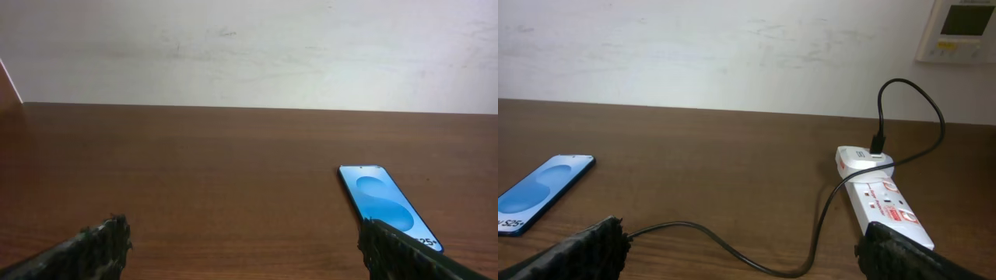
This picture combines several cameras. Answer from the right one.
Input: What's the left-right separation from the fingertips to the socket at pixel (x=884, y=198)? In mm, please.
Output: Right by 180 mm
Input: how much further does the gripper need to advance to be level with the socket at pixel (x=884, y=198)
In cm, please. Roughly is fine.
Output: About 19 cm
